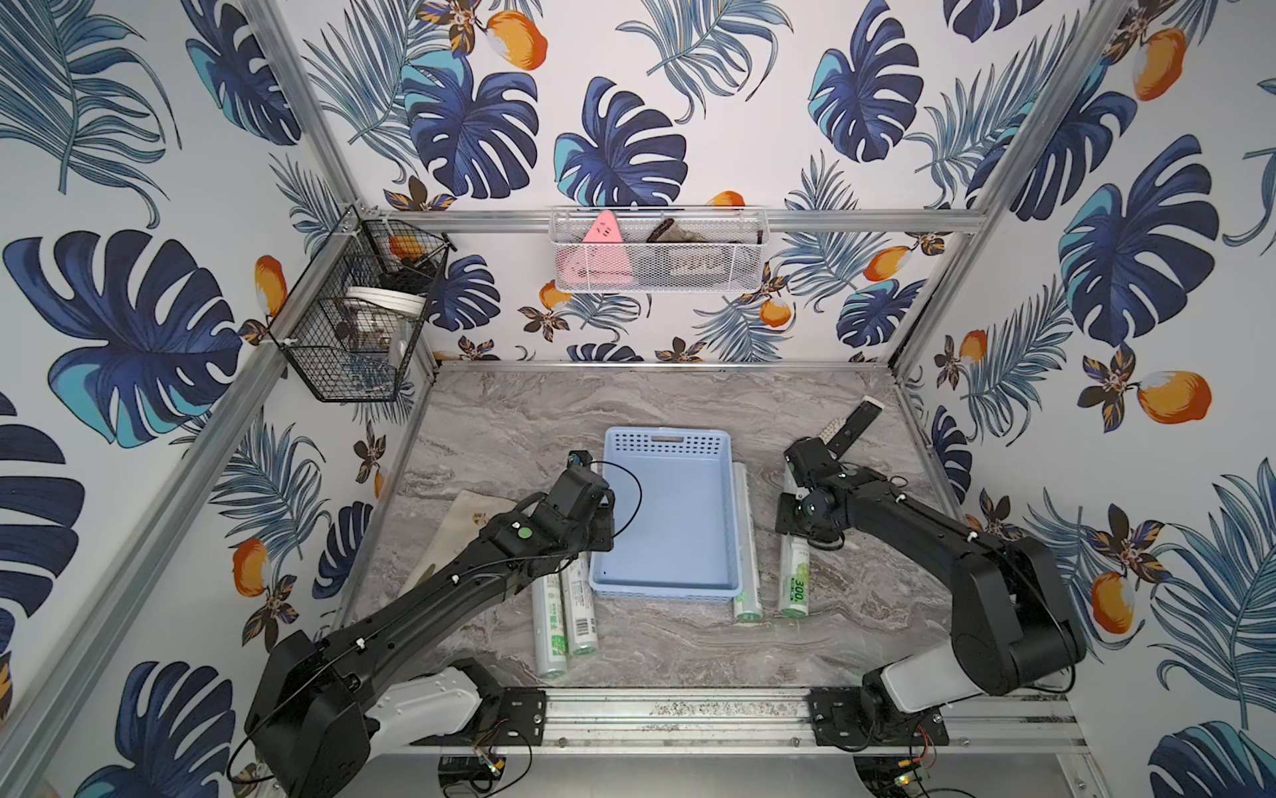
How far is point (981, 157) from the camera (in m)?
0.88
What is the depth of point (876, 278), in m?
1.09
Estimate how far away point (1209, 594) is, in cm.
57.8
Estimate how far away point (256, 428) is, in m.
0.71
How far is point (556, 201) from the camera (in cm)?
94.3
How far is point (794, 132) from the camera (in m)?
0.85
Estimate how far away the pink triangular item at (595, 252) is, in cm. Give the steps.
Edges: (595, 219), (595, 285)
Real size ≈ 11.7 cm
Apparent size = 285 − 219 = 66 px
Focal length ≈ 500 px
Depth = focal length × real size ÷ apparent size = 500 × 11.7 ÷ 66 = 88.6 cm
